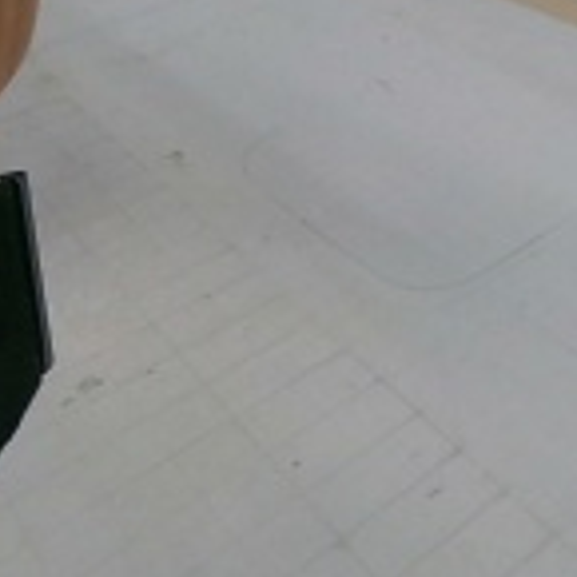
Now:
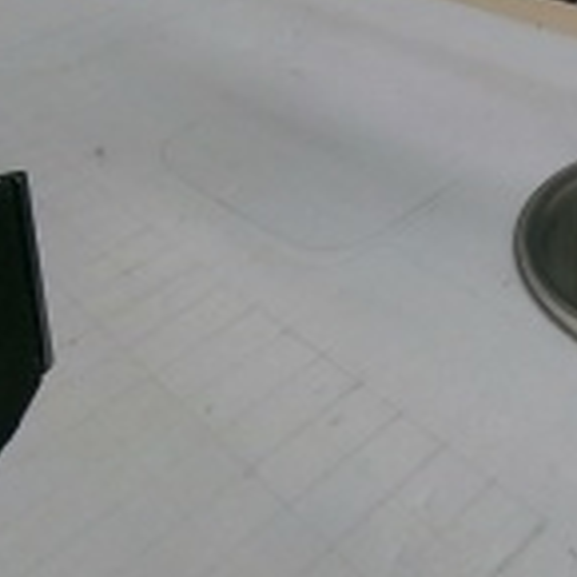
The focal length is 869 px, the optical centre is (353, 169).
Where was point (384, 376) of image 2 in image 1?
[486, 444]
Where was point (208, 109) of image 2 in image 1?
[292, 116]
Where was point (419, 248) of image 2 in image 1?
[522, 297]
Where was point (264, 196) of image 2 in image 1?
[353, 222]
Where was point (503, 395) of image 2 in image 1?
out of view
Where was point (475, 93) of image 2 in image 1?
out of view
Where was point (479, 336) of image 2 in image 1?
out of view
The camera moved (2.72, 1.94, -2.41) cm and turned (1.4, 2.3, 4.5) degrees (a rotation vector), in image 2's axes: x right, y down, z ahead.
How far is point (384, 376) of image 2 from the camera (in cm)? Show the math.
Same point in image 1: (486, 444)
Lens distortion: small
With the camera's turn undone = (486, 444) rotated by (-1.4, -2.3, -4.5) degrees = (473, 456)
Shift in x = 473 - 384 = 89 px
Pixels from centre = 473 - 353 = 120 px
Depth = (focal length * move right - pixels from centre * move ahead) / shift = (869 * 2.72 - 120 * (-2.41)) / 89 = (2363.68 - (-289.2)) / 89 = 2652.88 / 89 = 29.8 cm
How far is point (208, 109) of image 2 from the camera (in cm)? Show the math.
Same point in image 1: (292, 116)
Lens distortion: small
With the camera's turn undone = (292, 116) rotated by (-1.4, -2.3, -4.5) degrees = (254, 143)
Shift in x = 254 - 208 = 46 px
Pixels from centre = 254 - 353 = -99 px
Depth = (focal length * move right - pixels from centre * move ahead) / shift = (869 * 2.72 - (-99) * (-2.41)) / 46 = (2363.68 - 238.59) / 46 = 2125.09 / 46 = 46.2 cm
